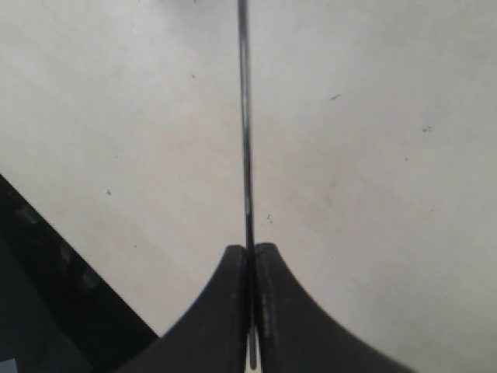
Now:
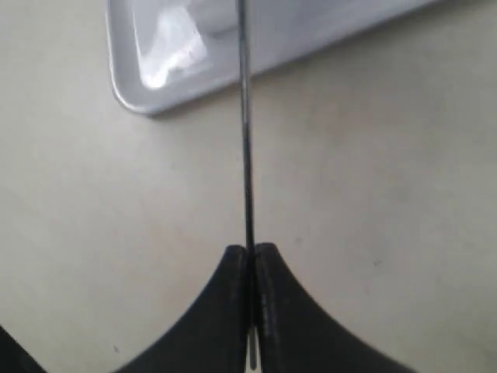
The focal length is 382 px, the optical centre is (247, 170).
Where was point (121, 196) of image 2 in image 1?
[133, 33]
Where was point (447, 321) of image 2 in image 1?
out of view
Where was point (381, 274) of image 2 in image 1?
[433, 148]
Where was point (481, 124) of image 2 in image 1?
out of view
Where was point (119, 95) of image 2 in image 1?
out of view
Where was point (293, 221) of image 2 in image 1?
[338, 79]
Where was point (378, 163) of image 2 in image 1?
[464, 12]
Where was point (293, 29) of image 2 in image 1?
out of view
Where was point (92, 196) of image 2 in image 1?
[98, 31]
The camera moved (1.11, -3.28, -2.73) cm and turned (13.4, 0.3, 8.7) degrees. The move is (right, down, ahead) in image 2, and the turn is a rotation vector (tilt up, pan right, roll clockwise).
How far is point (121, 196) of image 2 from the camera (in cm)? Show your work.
Same point in image 1: (133, 33)
Lens distortion: small
Corrected for the turn = (133, 33) rotated by (-13.4, -0.3, -8.7) degrees = (124, 145)
Shift in y = 145 - 196 = -51 px
Pixels from centre = 145 - 170 = -25 px
Depth = (focal length * move down - pixels from centre * move ahead) / shift = (382 * (-3.28) - (-25) * (-2.73)) / (-51) = (-1252.96 - 68.25) / (-51) = -1321.21 / (-51) = 25.9 cm
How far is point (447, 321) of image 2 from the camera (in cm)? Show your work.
Same point in image 1: out of view, so can't triangulate
Depth: about 16.7 cm
